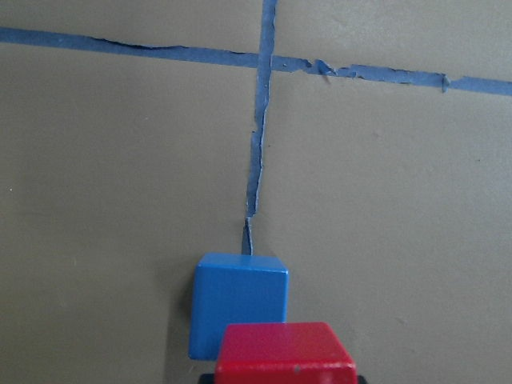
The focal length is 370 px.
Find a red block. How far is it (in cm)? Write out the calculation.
Pixel: (286, 352)
Edges: (220, 352), (347, 352)
Size in the image = 347 - 220 = 127 px
Real size ≈ 4.8 cm
Distance = focal length · real size / size in the image = 370 · 4.8 / 127 = 14.0 cm
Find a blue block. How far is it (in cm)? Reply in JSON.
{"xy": [238, 307], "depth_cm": 19.9}
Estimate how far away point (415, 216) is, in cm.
25.5
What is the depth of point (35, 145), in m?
0.24
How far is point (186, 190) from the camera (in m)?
0.24
